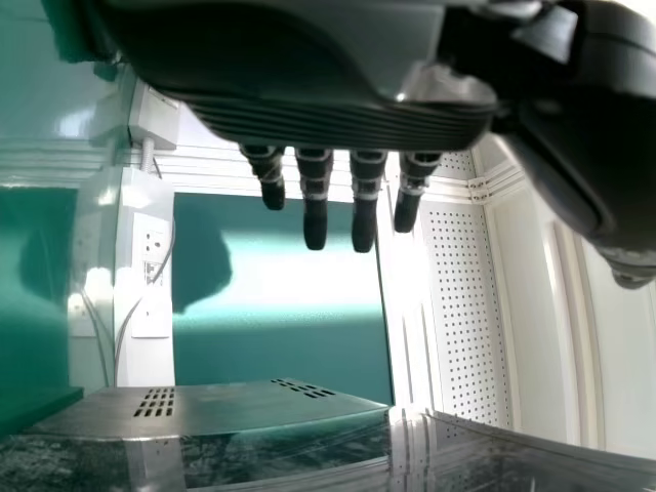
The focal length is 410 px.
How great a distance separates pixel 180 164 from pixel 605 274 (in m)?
0.737

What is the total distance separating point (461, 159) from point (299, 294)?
0.468 m

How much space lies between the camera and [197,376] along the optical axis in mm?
532

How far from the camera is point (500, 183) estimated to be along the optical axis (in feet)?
2.634

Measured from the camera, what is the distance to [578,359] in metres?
0.657

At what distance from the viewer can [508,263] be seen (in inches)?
31.76

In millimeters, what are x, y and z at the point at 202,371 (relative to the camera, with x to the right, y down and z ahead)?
(-192, 195, 538)

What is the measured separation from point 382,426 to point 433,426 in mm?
24

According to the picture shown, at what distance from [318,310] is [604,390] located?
0.559 meters

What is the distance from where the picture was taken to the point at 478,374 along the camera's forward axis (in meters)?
0.763

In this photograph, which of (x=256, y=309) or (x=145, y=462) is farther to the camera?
(x=256, y=309)

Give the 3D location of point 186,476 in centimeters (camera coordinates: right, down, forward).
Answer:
(-5.4, 8.5, 12.2)

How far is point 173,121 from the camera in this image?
562 mm

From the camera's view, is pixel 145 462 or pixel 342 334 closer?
pixel 145 462

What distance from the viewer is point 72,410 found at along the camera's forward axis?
208mm

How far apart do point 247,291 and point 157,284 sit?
147 millimetres

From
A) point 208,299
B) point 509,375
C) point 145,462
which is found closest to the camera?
point 145,462

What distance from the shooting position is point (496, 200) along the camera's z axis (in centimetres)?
81.8

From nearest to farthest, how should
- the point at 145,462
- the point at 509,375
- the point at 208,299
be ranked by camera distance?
the point at 145,462
the point at 208,299
the point at 509,375

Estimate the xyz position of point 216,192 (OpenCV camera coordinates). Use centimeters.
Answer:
(-18.6, -6.5, 60.6)

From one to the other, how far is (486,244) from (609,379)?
0.378 m

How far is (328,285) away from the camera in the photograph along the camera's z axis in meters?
0.664
